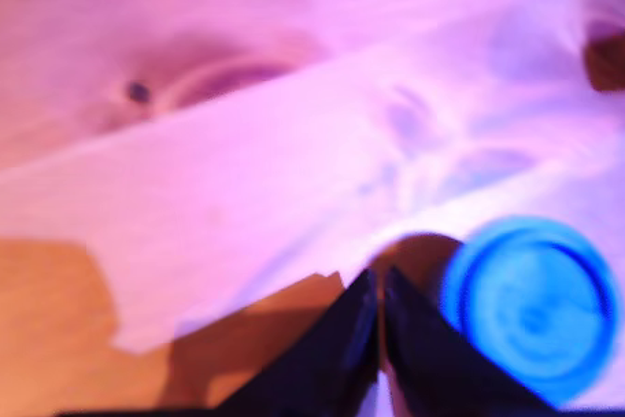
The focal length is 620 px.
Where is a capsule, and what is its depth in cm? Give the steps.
Location: (529, 307)
Edge pixels: (465, 244), (612, 354)
Size in pixels = √((612 − 465)² + (354 − 244)²) = 184 px
True size ≈ 3.7 cm
Depth = focal length × true size / size in pixels = 620 × 3.7 / 184 = 12.5 cm
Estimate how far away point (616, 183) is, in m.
0.180
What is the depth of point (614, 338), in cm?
12.9
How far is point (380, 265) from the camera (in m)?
0.165
